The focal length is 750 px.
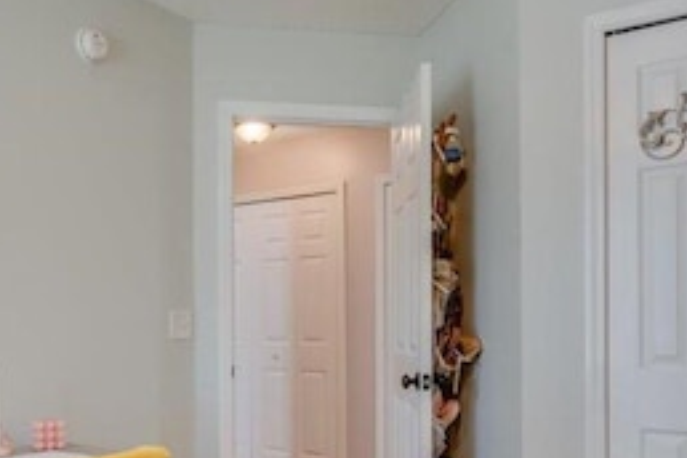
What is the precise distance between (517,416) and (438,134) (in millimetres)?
1124

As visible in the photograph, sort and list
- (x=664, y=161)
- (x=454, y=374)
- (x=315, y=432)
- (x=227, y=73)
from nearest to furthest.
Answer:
(x=664, y=161) < (x=454, y=374) < (x=227, y=73) < (x=315, y=432)

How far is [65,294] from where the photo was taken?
2.57 meters

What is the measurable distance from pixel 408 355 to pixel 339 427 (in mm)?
2237

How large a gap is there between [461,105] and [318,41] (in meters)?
0.77

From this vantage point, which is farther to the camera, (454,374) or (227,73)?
(227,73)

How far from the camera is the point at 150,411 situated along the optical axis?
9.40 feet

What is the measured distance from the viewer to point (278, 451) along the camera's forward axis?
5149 millimetres

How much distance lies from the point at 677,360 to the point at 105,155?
6.77 feet

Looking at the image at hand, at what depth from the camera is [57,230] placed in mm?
2565

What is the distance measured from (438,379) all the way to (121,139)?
4.98ft

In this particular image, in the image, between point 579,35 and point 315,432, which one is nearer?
point 579,35

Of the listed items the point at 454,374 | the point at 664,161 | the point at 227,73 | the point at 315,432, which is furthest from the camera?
the point at 315,432

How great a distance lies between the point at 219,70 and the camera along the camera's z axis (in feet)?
10.8

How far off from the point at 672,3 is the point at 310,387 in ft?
11.3

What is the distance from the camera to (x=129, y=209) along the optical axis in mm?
2874

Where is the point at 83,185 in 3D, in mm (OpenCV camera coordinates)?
(-964, -156, 2692)

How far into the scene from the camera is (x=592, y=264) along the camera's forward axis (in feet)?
7.78

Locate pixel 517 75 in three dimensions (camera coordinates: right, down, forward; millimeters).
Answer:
(554, -487, 2577)

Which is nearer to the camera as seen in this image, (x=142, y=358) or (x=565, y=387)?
(x=565, y=387)

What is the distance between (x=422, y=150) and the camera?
2.64m

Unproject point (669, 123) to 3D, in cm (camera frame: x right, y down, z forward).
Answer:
(94, -30, 235)

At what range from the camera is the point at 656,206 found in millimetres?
2342
